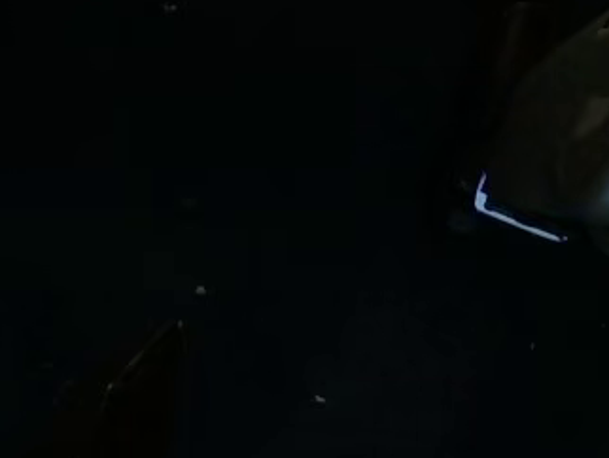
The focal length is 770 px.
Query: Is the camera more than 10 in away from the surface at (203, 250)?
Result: Yep
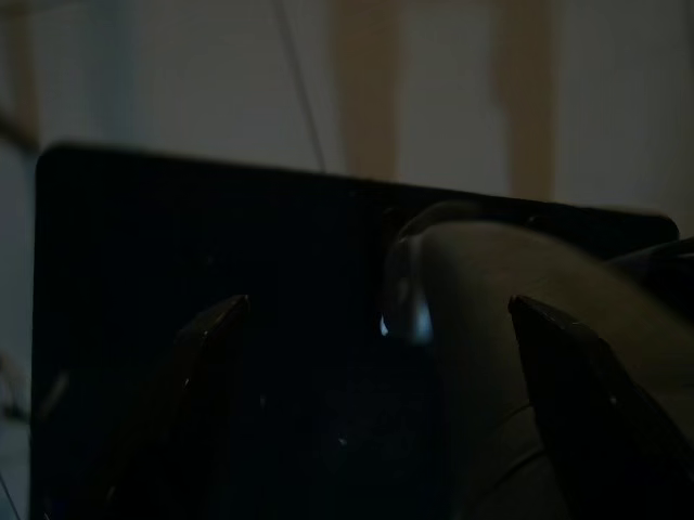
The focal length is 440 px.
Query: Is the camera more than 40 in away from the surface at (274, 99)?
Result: Nope
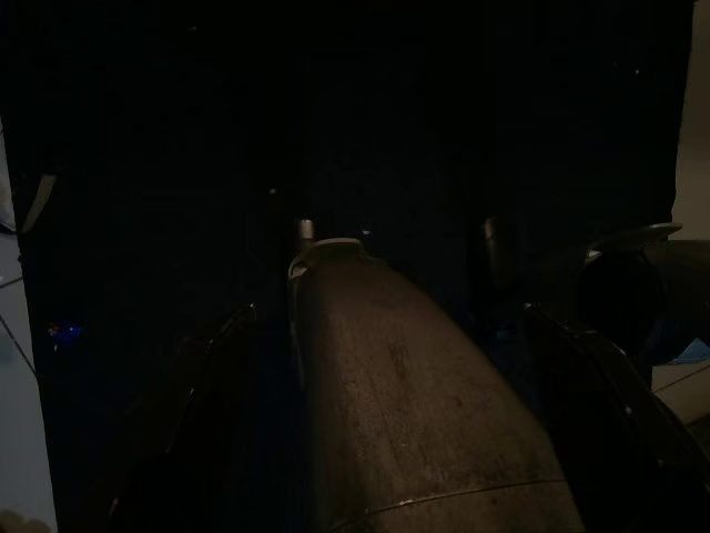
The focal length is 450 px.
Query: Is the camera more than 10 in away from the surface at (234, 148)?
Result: Yep
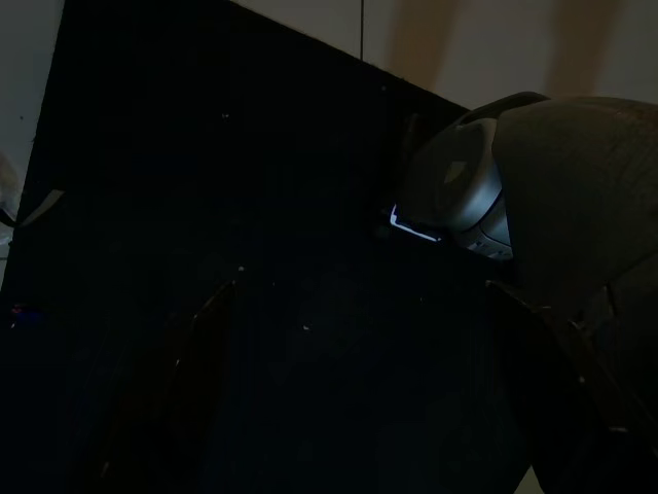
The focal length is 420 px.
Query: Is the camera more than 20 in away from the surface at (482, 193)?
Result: Nope
